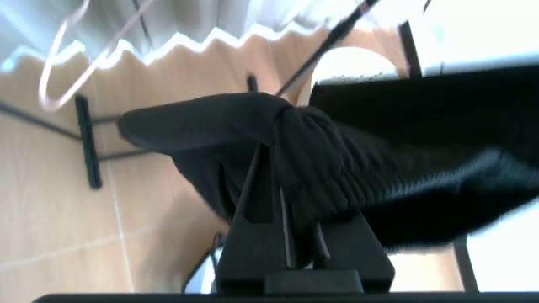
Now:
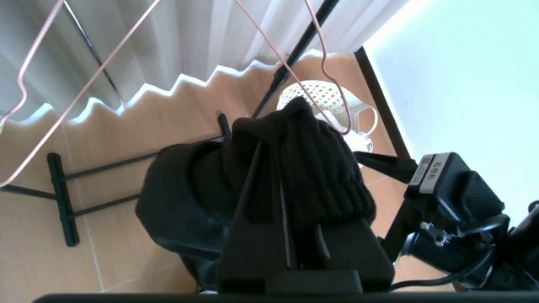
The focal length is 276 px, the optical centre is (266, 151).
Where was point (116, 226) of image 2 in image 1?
[138, 176]
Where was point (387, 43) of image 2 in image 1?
[439, 17]
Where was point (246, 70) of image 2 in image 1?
[282, 31]
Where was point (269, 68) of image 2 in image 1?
[307, 33]
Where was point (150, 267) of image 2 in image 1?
[167, 219]
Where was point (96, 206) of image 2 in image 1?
[120, 154]
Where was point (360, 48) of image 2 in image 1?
[406, 23]
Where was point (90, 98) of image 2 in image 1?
[120, 42]
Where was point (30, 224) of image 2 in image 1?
[57, 163]
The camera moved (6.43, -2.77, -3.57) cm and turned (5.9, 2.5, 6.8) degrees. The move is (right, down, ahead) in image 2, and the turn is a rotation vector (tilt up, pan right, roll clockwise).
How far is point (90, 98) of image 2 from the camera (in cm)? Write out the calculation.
Match in image 1: (120, 42)
Lens distortion: small
Without the rotation = (120, 42) rotated by (-5.9, -2.5, -6.8) degrees = (99, 90)
Shift in x = 99 - 90 = 9 px, too small to triangulate
Estimated depth ≈ 125.0 cm
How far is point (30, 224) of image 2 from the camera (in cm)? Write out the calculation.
Match in image 1: (57, 163)
Lens distortion: small
Without the rotation = (57, 163) rotated by (-5.9, -2.5, -6.8) degrees = (39, 219)
Shift in x = 39 - 30 = 9 px, too small to triangulate
Estimated depth ≈ 109.5 cm
